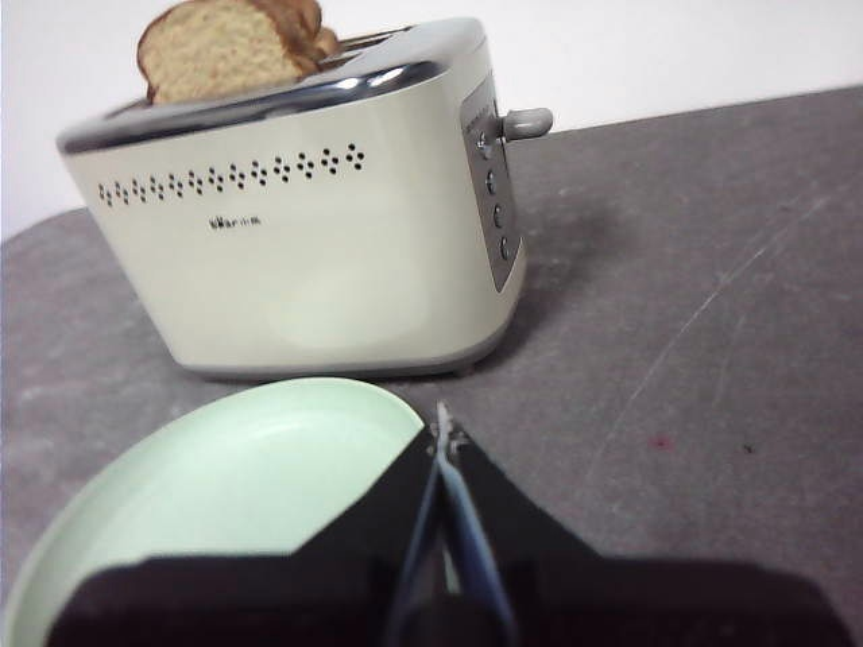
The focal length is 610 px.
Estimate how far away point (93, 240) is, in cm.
80.1
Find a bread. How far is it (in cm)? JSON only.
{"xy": [205, 55], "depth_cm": 33.0}
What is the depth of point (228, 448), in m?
0.349
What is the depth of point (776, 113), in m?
0.620
